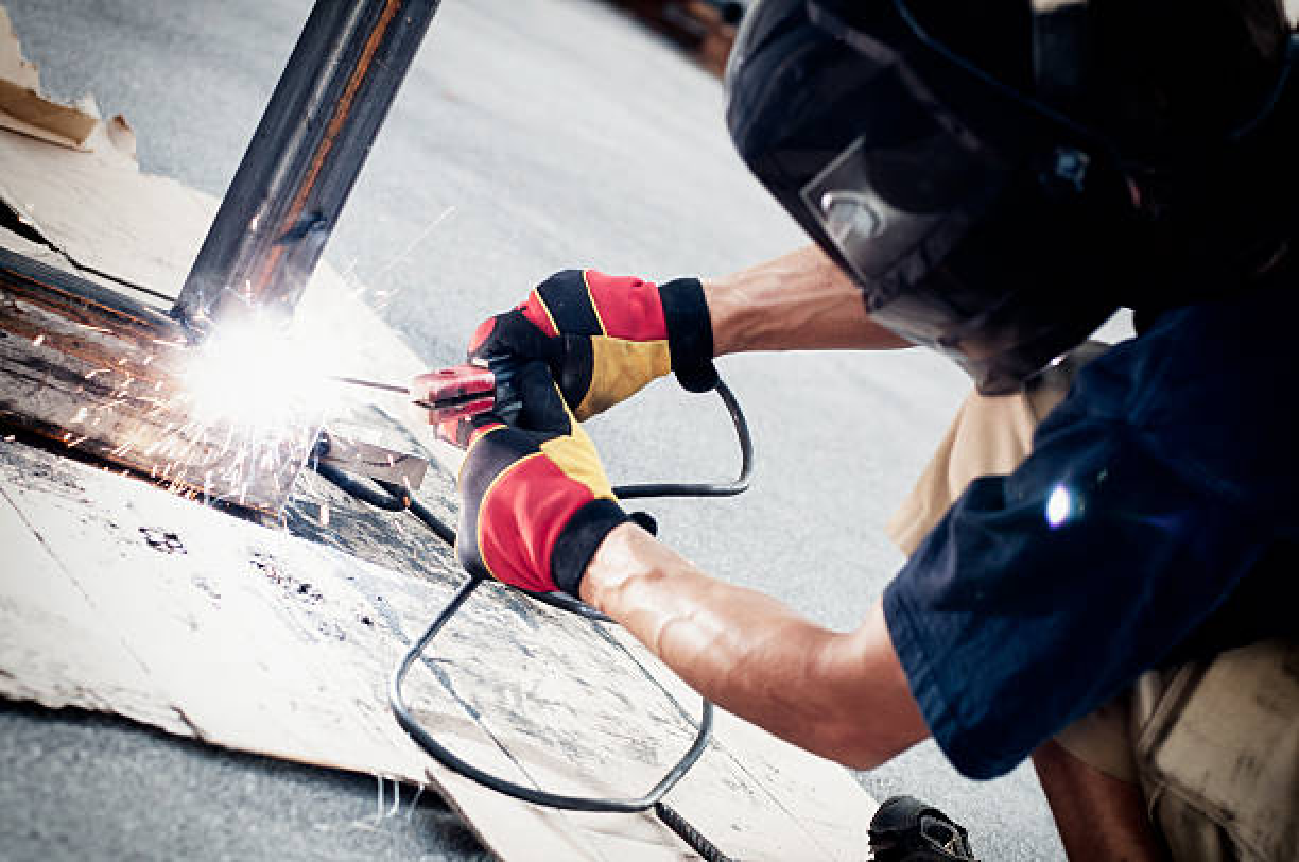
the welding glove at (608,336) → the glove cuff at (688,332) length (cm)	6.9
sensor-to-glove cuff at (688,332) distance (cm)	113.1
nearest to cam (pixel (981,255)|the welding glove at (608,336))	pixel (981,255)
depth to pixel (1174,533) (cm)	76.1
